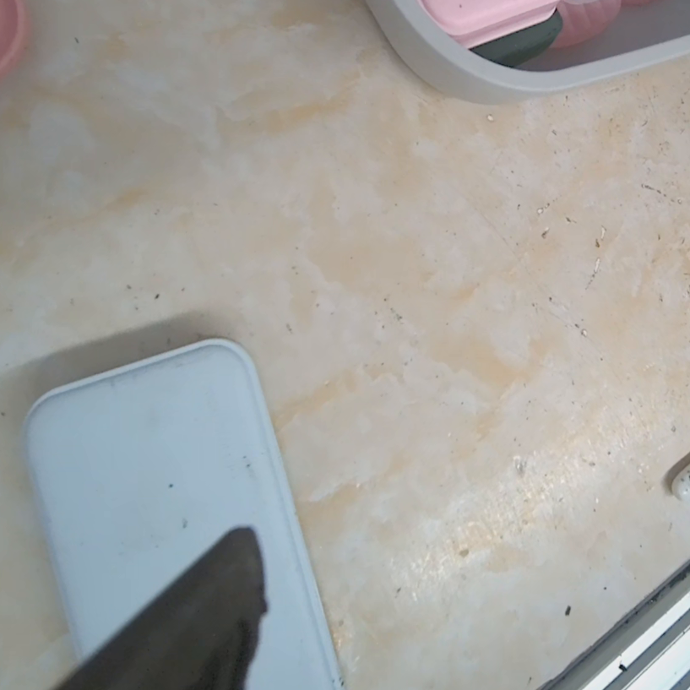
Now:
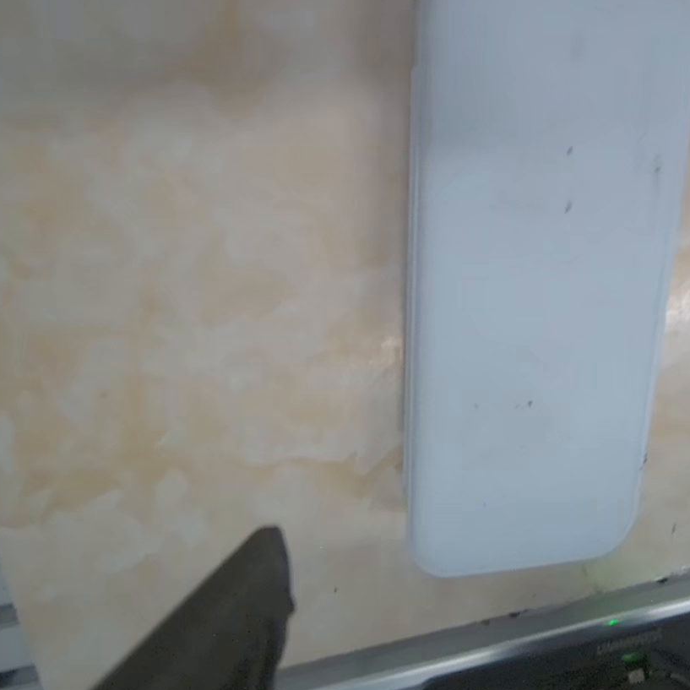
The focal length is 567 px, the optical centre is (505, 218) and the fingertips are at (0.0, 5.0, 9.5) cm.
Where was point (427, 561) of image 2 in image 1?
out of view
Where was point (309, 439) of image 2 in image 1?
out of view
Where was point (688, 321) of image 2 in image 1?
[360, 544]
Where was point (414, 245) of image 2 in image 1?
[66, 608]
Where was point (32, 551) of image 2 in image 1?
out of view
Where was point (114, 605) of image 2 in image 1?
out of view
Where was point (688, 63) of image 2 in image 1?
[245, 388]
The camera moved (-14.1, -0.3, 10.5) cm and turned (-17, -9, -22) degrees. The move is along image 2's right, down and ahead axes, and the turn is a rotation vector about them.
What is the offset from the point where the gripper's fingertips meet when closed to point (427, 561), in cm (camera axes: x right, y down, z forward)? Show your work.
Match in image 1: out of view, so can't triangulate
Depth by eye ≈ 20.6 cm
Right of the camera ≈ -2.8 cm
Down from the camera ≈ 11.6 cm
Offset = (right, down, depth) - fingertips = (-2.8, 11.6, 20.6) - (0.0, 5.0, 9.5) = (-2.8, 6.6, 11.1) cm
Between the fingers? no
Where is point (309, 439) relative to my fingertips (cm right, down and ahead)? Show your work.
Match in image 1: out of view, so can't triangulate
Depth by eye ≈ 21.5 cm
Right of the camera ≈ -7.4 cm
Down from the camera ≈ 7.8 cm
Offset = (right, down, depth) - fingertips = (-7.4, 7.8, 21.5) - (0.0, 5.0, 9.5) = (-7.4, 2.8, 12.0) cm
Between the fingers? no
